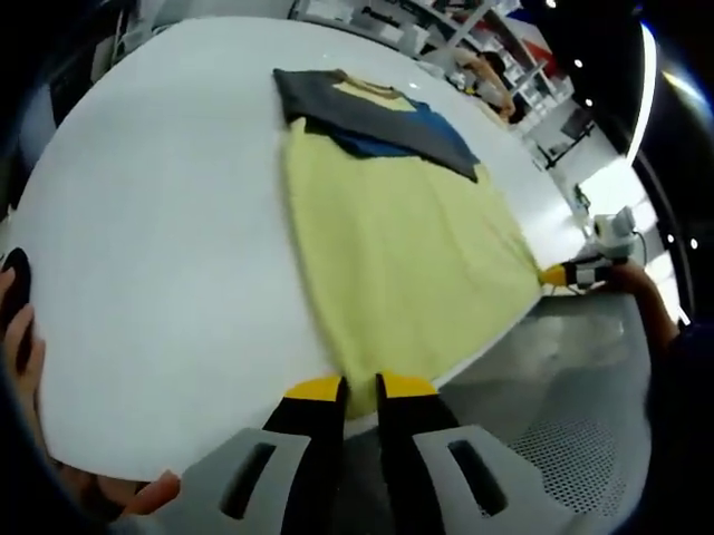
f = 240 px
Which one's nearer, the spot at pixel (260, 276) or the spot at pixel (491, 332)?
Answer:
spot at pixel (260, 276)
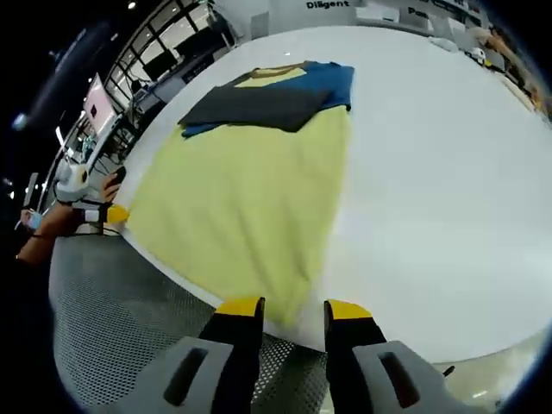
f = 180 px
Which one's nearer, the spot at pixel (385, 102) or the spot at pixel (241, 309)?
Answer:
spot at pixel (241, 309)
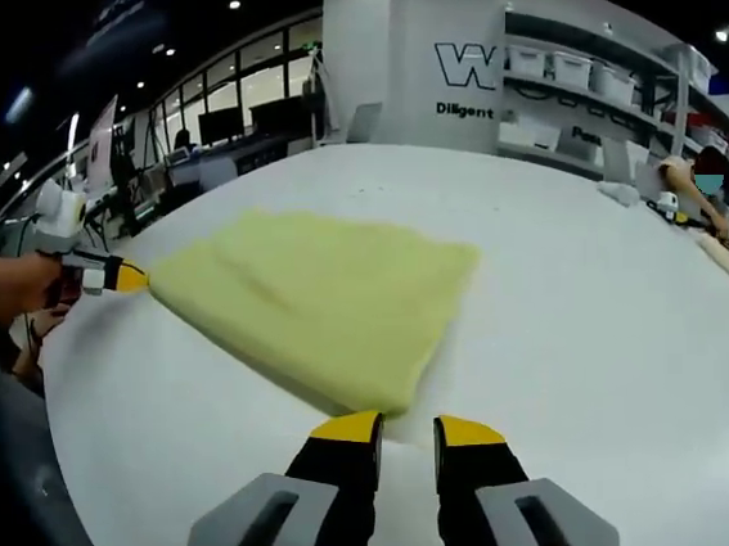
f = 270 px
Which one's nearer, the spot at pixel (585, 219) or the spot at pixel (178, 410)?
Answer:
spot at pixel (178, 410)
